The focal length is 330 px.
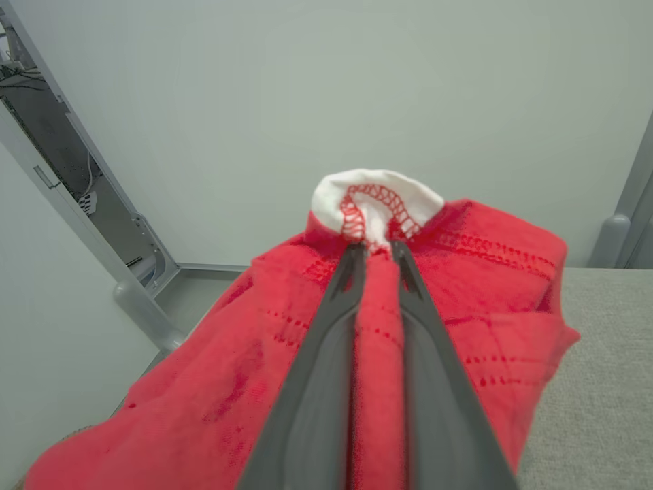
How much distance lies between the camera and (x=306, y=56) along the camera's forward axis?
0.476 meters

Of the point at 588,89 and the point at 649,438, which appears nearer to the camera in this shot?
the point at 649,438

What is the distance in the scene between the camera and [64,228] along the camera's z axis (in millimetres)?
506

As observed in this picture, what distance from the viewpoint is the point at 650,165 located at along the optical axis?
0.418 meters

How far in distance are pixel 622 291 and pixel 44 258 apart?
0.683m

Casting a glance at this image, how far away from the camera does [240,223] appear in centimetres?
75.0

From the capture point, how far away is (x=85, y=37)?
0.561 meters

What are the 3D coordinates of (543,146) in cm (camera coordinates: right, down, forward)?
(32.0, -14.5, 45.0)

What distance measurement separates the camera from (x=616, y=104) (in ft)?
1.266

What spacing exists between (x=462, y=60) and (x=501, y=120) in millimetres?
103

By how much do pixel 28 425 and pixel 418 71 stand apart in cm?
73.4

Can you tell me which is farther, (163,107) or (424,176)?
(163,107)

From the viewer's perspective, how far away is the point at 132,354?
619 mm

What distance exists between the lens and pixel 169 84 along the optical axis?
57.4 centimetres

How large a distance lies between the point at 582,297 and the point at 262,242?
625mm

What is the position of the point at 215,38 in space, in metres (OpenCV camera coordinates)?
(-0.165, -0.309, 0.498)

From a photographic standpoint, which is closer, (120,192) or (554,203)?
(554,203)
